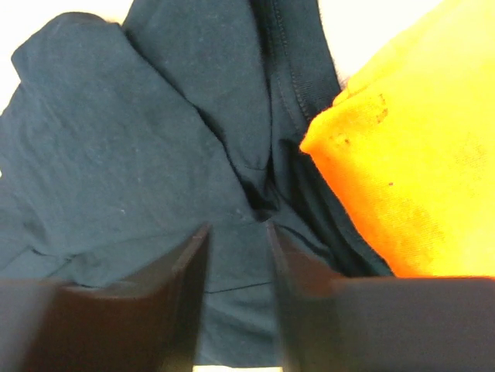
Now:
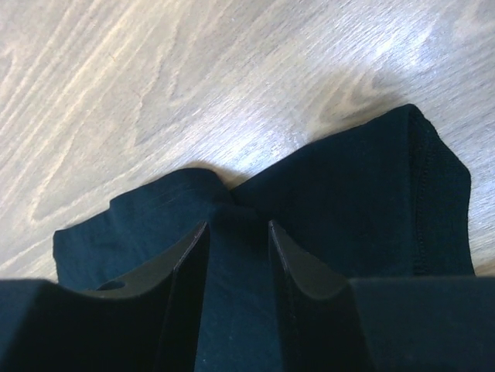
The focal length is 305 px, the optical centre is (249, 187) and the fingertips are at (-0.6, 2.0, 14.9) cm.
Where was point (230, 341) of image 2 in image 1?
[139, 183]
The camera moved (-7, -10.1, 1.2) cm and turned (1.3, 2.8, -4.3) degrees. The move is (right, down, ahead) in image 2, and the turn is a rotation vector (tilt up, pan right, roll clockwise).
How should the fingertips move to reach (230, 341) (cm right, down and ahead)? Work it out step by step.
In image 1: (139, 183)
Lens distortion: small
Corrected for the turn = (139, 183) rotated by (-1.3, -2.8, 4.3) degrees = (122, 181)
Parallax in y = 181 − 341 = -160 px
Pixels from centre = 181 − 187 = -6 px
Depth = (focal length × move down − pixels from centre × move ahead) / parallax = (305 × (-10.1) − (-6) × 1.2) / (-160) = (-3080.5 − (-7.2)) / (-160) = -3073.3 / (-160) = 19.2 cm
Right of the camera = (x − centre x) × depth / focal length = (230 − 249) × 19.2 / 305 = -1.2 cm
Down from the camera = (y − centre y) × depth / focal length = (341 − 187) × 19.2 / 305 = 9.7 cm
Offset = (right, down, depth) − fingertips = (-1.2, 9.7, 19.2) − (-0.6, 2.0, 14.9) = (-0.6, 7.7, 4.3) cm
Between the fingers? no
